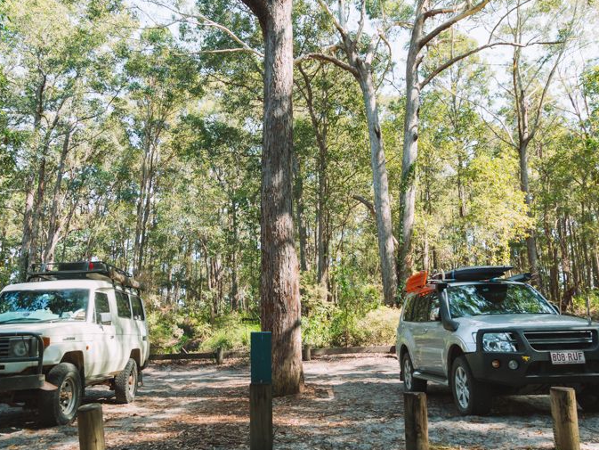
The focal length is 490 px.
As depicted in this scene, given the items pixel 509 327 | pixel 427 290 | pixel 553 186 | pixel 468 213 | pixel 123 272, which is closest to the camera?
pixel 509 327

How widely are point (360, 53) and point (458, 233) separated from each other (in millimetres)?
10493

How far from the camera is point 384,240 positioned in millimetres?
20658

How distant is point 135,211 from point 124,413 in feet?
126

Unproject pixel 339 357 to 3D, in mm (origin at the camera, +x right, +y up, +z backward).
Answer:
(1213, -4033, -14976)

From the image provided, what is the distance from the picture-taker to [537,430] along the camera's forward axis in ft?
18.2

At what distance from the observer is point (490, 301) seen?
24.5ft

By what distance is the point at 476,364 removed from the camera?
608 centimetres

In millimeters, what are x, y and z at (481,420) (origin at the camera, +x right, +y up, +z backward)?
(2242, -2409, -6130)

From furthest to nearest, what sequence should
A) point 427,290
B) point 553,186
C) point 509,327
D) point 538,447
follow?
point 553,186 > point 427,290 > point 509,327 > point 538,447

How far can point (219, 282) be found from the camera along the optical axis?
4655cm

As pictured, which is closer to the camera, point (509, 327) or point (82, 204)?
point (509, 327)

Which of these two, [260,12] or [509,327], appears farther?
[260,12]

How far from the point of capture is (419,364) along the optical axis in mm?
8077

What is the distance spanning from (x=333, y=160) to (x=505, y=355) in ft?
94.6

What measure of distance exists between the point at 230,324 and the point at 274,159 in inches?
626

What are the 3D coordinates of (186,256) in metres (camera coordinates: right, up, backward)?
(-11.51, -3.17, -49.67)

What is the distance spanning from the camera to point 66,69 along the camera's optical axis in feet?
83.0

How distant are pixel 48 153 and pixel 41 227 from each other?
17705 millimetres

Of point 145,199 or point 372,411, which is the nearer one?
point 372,411

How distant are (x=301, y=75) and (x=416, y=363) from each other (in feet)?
80.1

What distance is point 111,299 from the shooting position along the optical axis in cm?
856

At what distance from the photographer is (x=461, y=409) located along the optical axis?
6.56 metres
